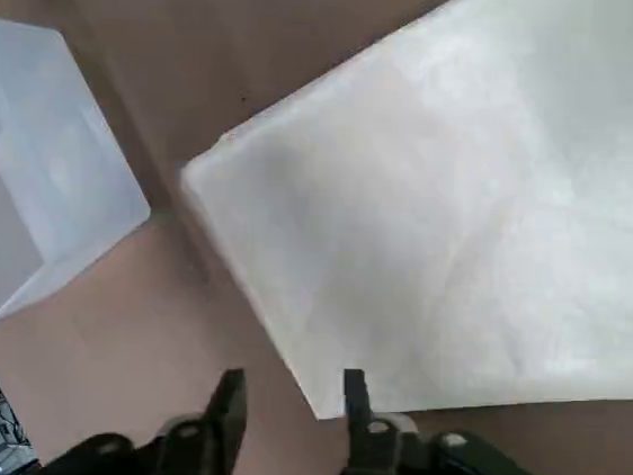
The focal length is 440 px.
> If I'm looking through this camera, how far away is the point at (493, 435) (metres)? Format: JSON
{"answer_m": 0.317}
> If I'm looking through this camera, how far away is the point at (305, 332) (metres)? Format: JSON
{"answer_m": 0.382}
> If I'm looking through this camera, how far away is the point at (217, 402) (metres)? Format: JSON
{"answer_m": 0.127}
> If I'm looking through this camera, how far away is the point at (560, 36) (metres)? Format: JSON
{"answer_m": 0.221}
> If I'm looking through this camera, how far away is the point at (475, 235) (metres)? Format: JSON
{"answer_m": 0.278}
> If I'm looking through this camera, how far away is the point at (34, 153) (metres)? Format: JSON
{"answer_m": 0.390}
